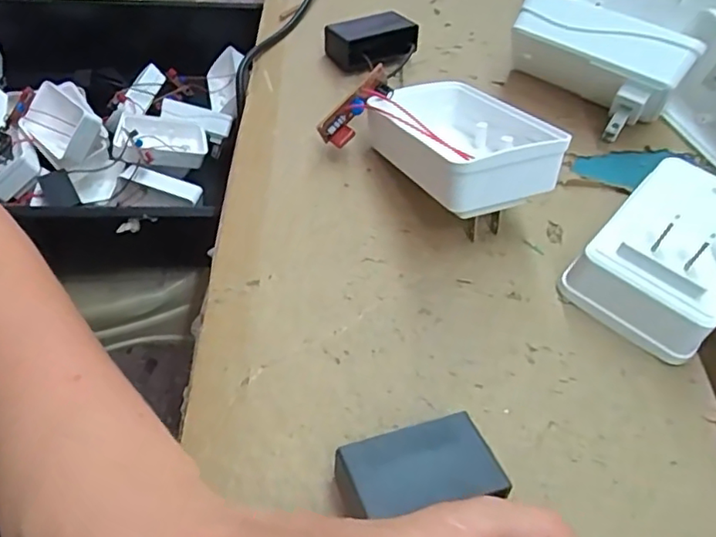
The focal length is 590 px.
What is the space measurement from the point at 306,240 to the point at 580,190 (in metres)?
0.142

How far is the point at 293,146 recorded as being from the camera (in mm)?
308

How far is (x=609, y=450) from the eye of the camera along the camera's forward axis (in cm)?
23.1

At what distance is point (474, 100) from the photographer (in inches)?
12.05

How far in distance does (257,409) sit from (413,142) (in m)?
0.133

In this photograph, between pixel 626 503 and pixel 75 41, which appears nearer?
pixel 626 503

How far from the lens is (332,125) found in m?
0.298

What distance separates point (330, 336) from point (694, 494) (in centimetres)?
13.6

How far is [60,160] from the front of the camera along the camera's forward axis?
1.858 feet

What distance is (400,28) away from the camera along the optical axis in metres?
0.352

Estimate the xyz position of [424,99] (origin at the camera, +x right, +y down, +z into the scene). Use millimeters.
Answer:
(34, -89, 317)

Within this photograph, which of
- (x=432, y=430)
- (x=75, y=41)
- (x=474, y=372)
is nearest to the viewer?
(x=432, y=430)

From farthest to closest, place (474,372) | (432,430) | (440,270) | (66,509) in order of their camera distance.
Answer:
(440,270) > (474,372) > (432,430) > (66,509)

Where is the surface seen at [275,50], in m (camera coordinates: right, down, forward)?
(-0.052, -0.136, 0.362)

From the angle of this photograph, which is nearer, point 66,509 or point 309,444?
point 66,509

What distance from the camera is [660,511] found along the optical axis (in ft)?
0.722

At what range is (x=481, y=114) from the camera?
0.301 metres

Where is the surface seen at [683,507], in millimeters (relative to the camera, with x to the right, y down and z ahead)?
(108, 80, 222)

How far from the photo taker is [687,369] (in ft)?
0.833

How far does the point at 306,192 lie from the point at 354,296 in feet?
0.212

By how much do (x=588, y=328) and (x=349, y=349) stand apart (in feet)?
0.328

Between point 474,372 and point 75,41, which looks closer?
point 474,372

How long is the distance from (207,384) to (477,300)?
0.389 feet
